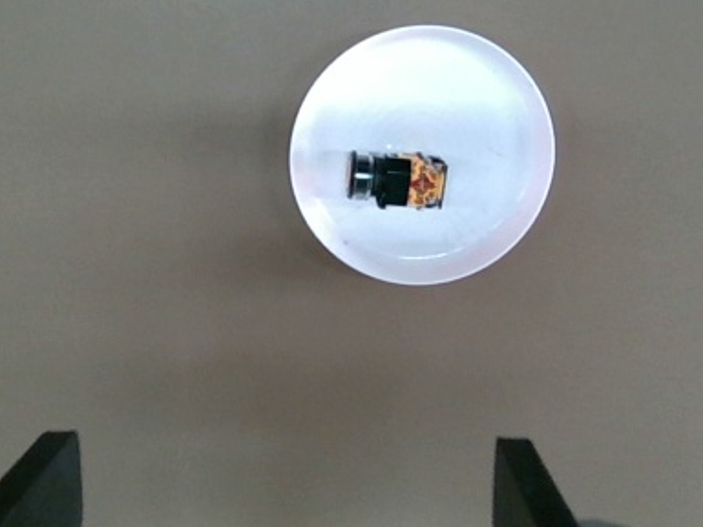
Question: distance from fingertips to the white plate at (435, 90), in centimetres?
Answer: Approximately 37 centimeters

